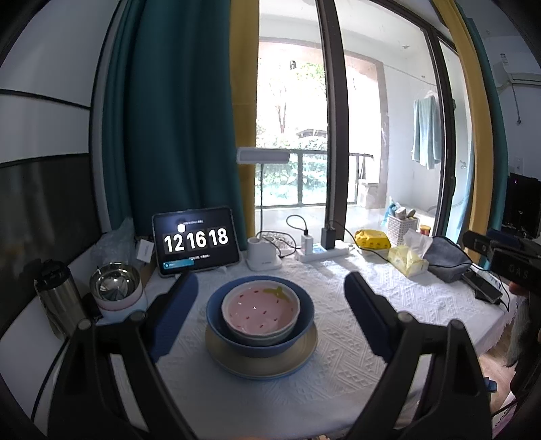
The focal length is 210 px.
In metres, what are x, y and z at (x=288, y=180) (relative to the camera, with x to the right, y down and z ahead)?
(0.210, -0.419, 2.226)

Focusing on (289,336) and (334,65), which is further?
(334,65)

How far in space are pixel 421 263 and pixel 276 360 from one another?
50.0cm

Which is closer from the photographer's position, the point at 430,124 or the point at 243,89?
the point at 243,89

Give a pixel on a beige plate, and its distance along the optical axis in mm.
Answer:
(304, 355), 265 mm

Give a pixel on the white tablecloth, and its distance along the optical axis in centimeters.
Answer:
(337, 333), 34.9 centimeters

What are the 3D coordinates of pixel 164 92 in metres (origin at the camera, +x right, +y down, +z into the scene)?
(-0.305, -0.366, 0.465)

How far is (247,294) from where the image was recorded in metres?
0.344

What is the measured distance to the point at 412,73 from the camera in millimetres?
1627

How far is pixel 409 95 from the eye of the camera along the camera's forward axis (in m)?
1.809

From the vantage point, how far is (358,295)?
3.74 inches

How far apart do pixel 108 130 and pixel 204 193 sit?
14.34 inches

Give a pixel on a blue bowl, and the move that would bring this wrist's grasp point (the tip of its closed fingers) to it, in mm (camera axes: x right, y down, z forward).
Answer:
(216, 321), offset (-78, 117, 143)

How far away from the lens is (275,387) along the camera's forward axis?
242 mm

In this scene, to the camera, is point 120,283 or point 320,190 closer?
point 120,283

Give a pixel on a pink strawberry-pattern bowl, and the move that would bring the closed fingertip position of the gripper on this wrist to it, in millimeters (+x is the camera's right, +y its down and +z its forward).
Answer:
(260, 310), offset (-15, 127, 212)

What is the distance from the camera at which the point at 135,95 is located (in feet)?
1.437

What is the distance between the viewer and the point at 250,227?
67.4 cm

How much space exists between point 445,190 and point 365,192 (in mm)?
1381

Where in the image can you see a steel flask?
[57,294]

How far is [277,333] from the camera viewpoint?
251mm

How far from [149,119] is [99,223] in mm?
346

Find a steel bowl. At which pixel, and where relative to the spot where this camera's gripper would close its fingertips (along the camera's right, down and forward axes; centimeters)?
(114, 288), offset (-30.8, 10.4, 18.2)
